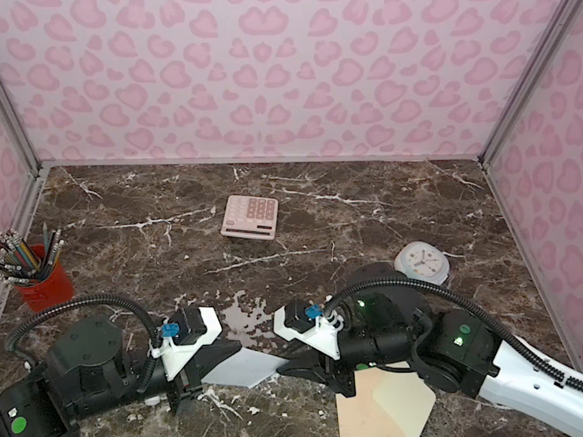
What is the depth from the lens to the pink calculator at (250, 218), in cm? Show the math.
Opposite edges: (222, 218), (279, 218)
Actual span ≈ 13.0 cm
Span in pixels = 279 − 222 = 57 px
Focal length ≈ 480 px
Depth = focal length × actual span / span in pixels = 480 × 13.0 / 57 = 109.5 cm
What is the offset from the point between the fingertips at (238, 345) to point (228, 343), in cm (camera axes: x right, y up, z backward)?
-1.3, 0.7, 1.7
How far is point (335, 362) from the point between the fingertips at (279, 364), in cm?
10.6
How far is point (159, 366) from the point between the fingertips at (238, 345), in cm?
11.4
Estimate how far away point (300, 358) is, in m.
0.633
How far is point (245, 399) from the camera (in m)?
0.855
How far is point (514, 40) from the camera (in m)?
1.015
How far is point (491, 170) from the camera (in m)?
1.272
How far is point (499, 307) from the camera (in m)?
0.966
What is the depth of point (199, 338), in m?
0.510
